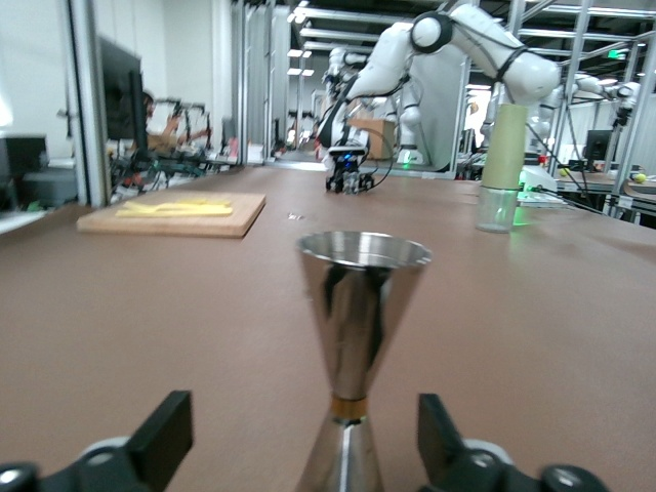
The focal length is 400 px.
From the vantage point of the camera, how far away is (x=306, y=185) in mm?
1304

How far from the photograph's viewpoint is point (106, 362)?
0.857ft

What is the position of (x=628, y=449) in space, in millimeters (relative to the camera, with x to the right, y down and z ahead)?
(161, 108, 214)

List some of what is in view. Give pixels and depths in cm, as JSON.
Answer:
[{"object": "board", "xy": [176, 224], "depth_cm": 58.6}]

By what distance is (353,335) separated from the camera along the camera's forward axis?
14.5 centimetres

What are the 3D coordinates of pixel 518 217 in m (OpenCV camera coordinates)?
(0.447, -0.078, 0.946)

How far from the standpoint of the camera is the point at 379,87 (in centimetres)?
115.1

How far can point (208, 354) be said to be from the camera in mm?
279

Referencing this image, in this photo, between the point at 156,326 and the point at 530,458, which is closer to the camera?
the point at 530,458

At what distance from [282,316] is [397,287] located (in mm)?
221

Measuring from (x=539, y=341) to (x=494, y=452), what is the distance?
260 mm

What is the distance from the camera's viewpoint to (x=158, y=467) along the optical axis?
122 millimetres

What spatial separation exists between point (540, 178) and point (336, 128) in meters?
0.62

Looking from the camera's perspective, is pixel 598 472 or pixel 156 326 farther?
pixel 156 326

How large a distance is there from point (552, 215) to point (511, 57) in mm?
438

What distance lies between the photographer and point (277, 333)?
0.32m

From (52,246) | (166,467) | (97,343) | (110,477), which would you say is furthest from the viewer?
(52,246)

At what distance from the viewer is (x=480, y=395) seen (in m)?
0.25
